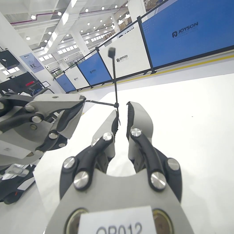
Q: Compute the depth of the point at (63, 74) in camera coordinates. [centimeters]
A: 383.9 centimeters.
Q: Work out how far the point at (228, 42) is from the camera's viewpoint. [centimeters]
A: 125.9 centimeters.
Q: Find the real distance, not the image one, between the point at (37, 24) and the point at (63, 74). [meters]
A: 3.331 meters.
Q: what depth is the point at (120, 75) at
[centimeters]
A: 267.7 centimeters.
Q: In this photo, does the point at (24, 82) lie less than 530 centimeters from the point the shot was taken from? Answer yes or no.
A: Yes.
